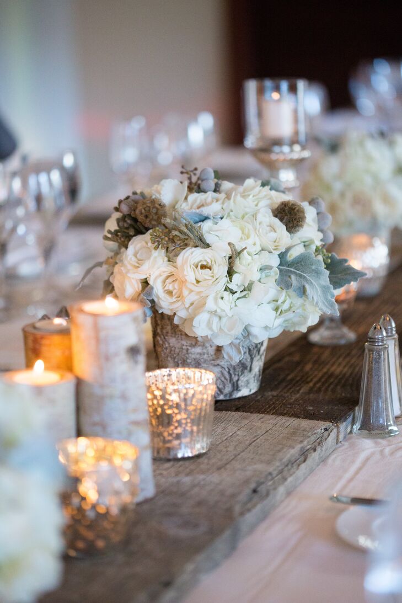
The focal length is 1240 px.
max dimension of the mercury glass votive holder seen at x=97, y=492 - 0.09 metres.
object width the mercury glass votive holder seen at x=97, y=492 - 0.06 metres.
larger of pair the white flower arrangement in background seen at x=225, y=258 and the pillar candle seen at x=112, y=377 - The white flower arrangement in background.
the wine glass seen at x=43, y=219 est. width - 0.07 metres.
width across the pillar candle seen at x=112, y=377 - 0.06 metres.
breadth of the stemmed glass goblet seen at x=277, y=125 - 0.09 metres.
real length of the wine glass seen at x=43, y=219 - 0.22 metres.
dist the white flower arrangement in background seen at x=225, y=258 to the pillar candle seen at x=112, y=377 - 0.24 metres.
